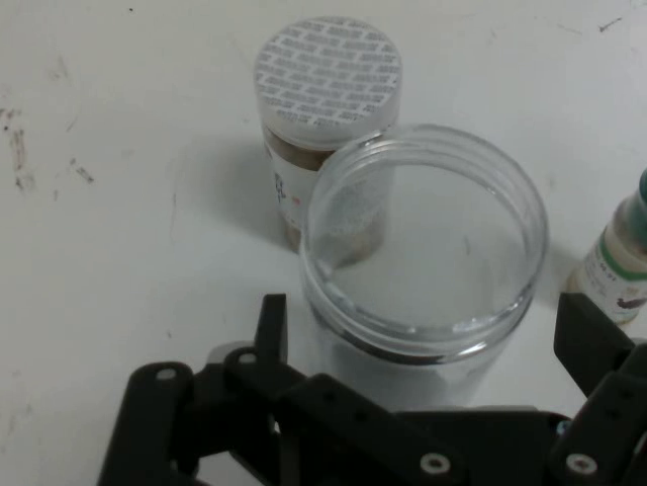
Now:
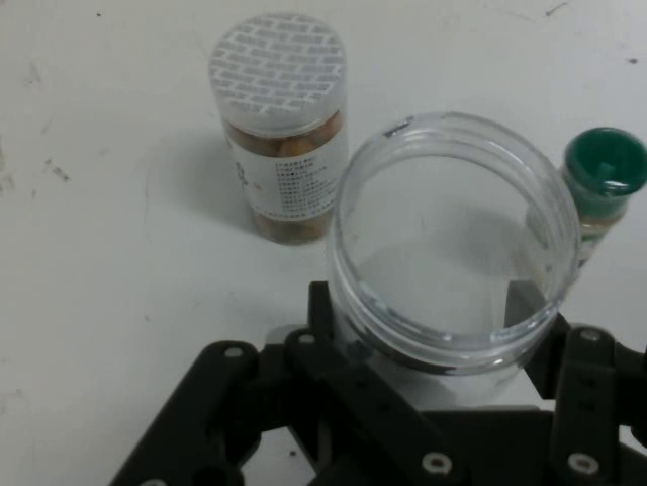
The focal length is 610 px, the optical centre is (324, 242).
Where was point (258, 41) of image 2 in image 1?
[307, 45]
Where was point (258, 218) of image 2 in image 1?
[291, 232]
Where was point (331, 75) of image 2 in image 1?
[385, 86]
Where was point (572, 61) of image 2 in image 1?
[626, 79]
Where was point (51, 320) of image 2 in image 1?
[68, 330]
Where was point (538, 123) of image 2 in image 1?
[589, 143]
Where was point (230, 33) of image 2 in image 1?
[277, 37]
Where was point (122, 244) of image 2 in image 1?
[146, 252]
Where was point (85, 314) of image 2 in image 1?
[104, 325]
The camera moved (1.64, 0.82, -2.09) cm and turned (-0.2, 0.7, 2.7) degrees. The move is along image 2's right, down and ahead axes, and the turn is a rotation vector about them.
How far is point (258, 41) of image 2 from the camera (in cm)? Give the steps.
In image 1: (307, 45)
Lens distortion: small
Corrected for the turn = (307, 45) rotated by (0.2, -0.7, -2.7) degrees = (290, 44)
Shift in x = 290 - 258 = 32 px
Pixels from centre = 290 - 324 = -34 px
Depth = (focal length * move right - pixels from centre * move ahead) / shift = (610 * 1.64 - (-34) * (-2.09)) / 32 = (1000.4 - 71.06) / 32 = 929.34 / 32 = 29.0 cm
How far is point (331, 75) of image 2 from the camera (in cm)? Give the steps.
In image 1: (385, 86)
Lens distortion: small
Corrected for the turn = (385, 86) rotated by (0.2, -0.7, -2.7) degrees = (370, 81)
Shift in x = 370 - 331 = 39 px
Pixels from centre = 370 - 324 = 46 px
Depth = (focal length * move right - pixels from centre * move ahead) / shift = (610 * 1.64 - 46 * (-2.09)) / 39 = (1000.4 - (-96.14)) / 39 = 1096.54 / 39 = 28.1 cm
